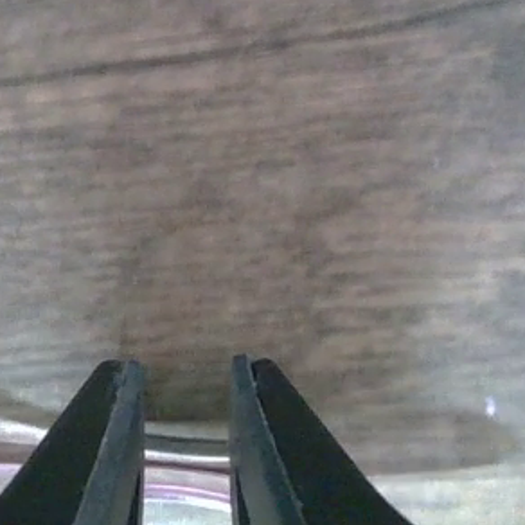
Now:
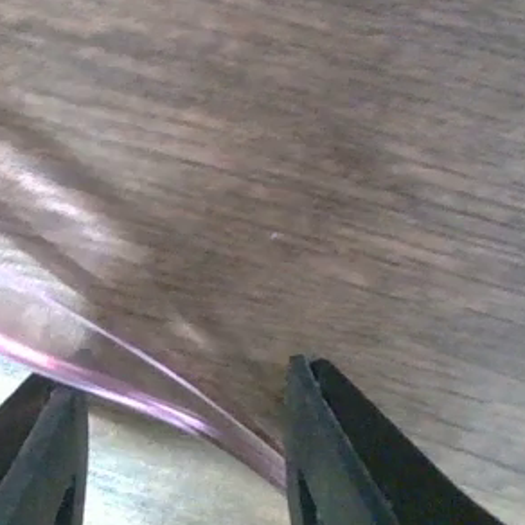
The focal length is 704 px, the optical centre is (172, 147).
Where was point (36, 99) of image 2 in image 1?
out of view
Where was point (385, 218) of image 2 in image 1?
out of view
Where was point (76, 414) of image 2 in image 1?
on the gripper
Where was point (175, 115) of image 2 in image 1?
out of view
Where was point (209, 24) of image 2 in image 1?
out of view
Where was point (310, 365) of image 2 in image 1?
on the gripper
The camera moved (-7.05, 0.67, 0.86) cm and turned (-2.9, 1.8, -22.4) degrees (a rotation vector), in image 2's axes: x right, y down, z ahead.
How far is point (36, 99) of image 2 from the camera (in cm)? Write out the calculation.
Match in image 1: out of view, so can't triangulate
Depth by eye ≈ 9.5 cm
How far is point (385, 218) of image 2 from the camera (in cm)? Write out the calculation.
Match in image 1: out of view, so can't triangulate
Depth by eye ≈ 9.2 cm
